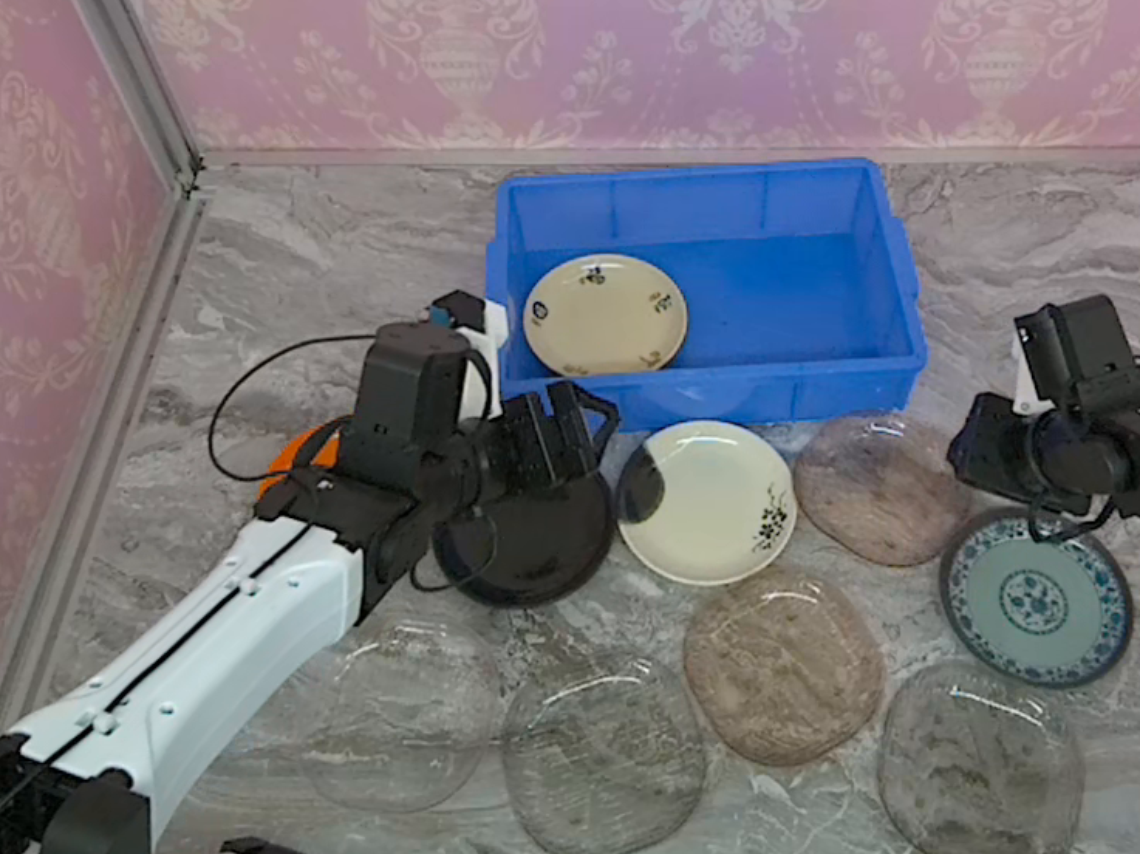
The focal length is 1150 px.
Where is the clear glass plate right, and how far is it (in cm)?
(965, 744), 85.0 cm
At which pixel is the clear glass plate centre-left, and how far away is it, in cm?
(605, 763), 84.5 cm
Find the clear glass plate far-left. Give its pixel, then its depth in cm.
(409, 731), 86.1 cm
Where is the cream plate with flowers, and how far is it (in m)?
(701, 500), 0.977 m
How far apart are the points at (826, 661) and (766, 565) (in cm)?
8.6
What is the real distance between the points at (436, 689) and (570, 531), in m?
0.16
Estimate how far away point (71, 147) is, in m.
1.07
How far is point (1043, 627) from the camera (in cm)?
90.6
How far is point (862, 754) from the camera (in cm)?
84.7
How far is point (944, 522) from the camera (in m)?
0.96
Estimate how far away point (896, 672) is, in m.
0.89
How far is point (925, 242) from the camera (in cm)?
116.9
